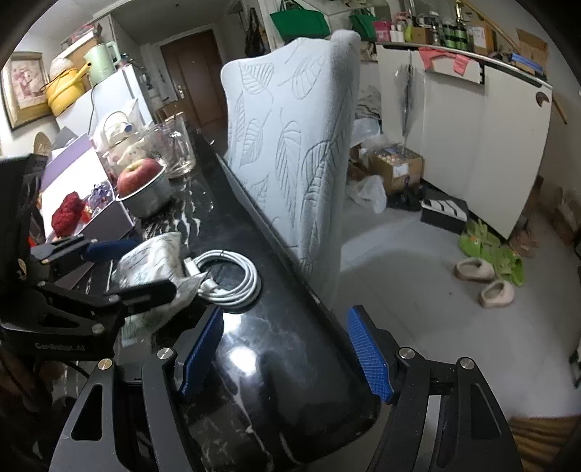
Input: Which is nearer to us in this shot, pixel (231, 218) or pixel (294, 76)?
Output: pixel (231, 218)
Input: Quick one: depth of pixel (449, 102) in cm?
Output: 77.3cm
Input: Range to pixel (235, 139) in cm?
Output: 50.9cm
